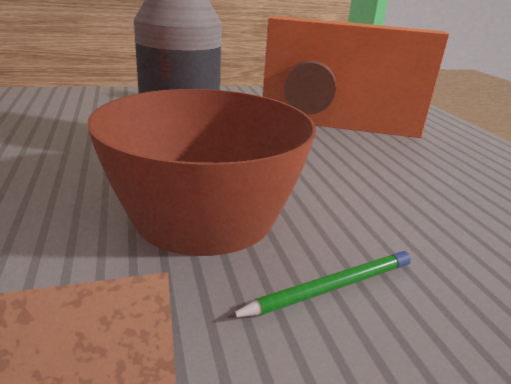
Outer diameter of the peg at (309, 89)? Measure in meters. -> ~0.050 m
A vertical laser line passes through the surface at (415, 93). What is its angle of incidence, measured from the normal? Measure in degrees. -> ~90°
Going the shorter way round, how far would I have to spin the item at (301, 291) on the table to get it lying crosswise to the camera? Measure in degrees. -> ~28°
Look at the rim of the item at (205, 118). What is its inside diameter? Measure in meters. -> ~0.124 m
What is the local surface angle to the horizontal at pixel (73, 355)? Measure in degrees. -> ~65°
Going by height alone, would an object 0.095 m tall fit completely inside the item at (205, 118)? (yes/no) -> no
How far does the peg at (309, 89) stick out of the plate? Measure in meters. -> ~0.017 m
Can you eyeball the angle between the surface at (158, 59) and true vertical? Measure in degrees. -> ~0°
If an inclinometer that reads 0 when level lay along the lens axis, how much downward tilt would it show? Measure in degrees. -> ~28°
